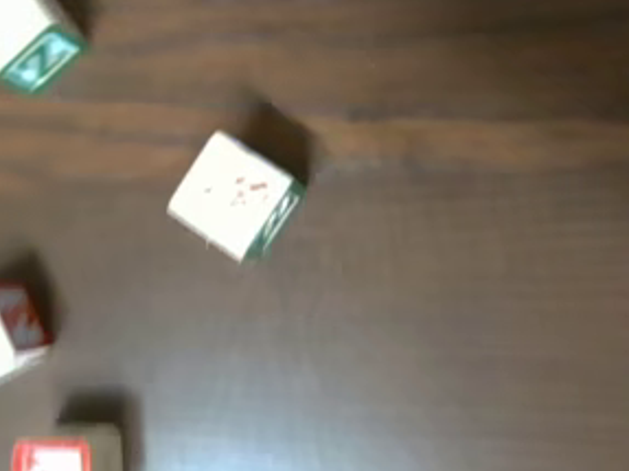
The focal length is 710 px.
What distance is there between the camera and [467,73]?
0.828 feet

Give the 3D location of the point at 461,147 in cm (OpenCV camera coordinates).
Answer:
(4.7, -2.9, 25.1)

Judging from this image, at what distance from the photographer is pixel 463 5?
0.254 meters

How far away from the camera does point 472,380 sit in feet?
0.806

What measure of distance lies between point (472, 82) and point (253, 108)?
0.244 ft

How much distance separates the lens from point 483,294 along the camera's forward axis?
0.247 m

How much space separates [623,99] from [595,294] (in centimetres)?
6.2

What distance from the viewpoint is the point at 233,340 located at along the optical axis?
0.256m

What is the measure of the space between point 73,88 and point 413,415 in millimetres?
175

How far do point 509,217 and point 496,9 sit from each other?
69 millimetres

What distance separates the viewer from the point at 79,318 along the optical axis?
264 mm

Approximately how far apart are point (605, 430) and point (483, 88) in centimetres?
11.7

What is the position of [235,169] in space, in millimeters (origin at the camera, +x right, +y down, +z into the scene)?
(-26, -21, 230)

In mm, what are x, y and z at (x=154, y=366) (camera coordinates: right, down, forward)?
(-60, 49, 259)

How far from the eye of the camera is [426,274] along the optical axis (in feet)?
0.820

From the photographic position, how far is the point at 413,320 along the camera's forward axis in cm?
24.9

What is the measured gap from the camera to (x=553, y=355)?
0.243m

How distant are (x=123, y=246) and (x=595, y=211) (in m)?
0.162
